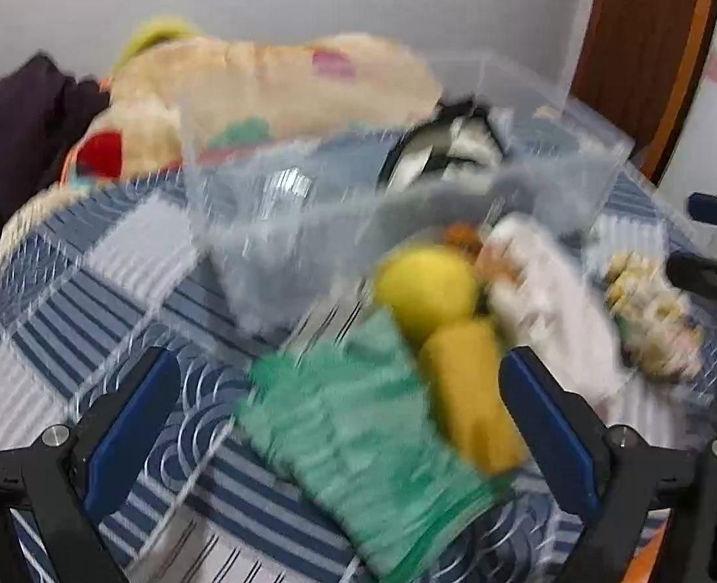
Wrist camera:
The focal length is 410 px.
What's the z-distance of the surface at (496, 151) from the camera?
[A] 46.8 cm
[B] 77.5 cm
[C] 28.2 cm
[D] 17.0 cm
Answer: C
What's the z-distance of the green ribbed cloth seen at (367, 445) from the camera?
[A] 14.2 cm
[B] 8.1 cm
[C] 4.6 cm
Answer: A
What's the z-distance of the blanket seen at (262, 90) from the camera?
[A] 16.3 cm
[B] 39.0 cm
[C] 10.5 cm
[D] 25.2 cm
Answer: D
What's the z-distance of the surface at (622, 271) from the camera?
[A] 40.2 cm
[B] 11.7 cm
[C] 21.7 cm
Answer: C
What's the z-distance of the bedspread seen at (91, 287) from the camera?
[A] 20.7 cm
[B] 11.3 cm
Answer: A
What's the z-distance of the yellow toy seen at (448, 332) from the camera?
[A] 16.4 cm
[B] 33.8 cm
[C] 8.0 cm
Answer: A
